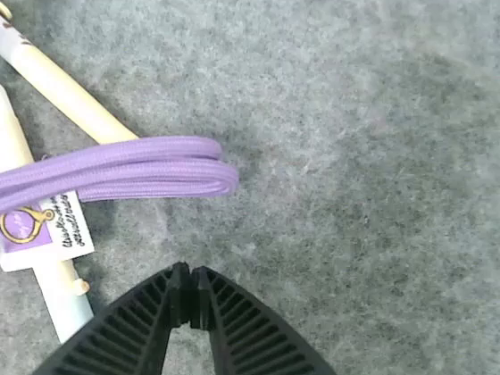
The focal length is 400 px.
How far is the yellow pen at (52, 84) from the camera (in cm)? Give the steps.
Real size ≈ 1.2 cm
Opposite edges: (42, 95), (65, 72)
Apparent size = √((65 - 42)² + (95 - 72)²) = 33 px
Depth = focal length × real size / apparent size = 400 × 1.2 / 33 = 14.5 cm
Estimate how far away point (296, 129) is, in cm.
14.8
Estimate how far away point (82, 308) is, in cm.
13.9
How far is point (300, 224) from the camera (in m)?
0.14
